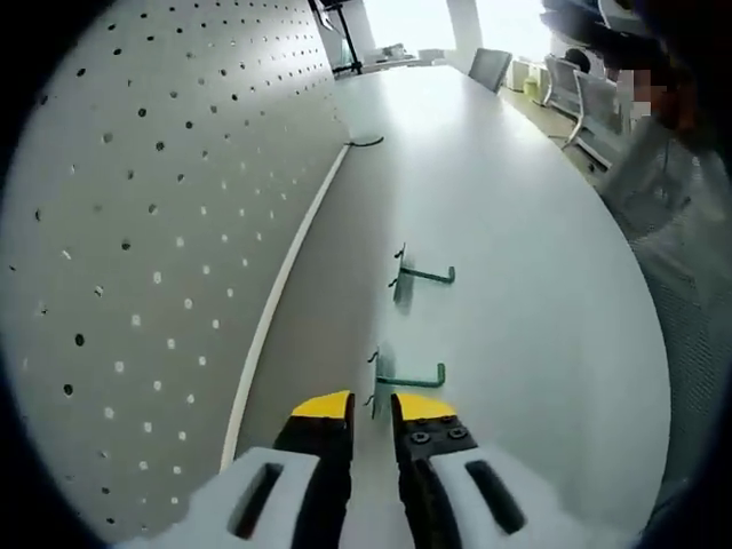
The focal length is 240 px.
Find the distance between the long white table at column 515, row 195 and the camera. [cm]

21.0 cm

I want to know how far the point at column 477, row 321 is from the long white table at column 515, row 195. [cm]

15.5 cm

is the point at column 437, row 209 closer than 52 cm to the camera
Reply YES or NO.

YES

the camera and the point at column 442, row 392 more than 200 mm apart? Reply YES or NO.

NO

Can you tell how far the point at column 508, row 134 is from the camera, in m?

0.300 m

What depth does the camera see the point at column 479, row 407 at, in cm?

11.5 cm

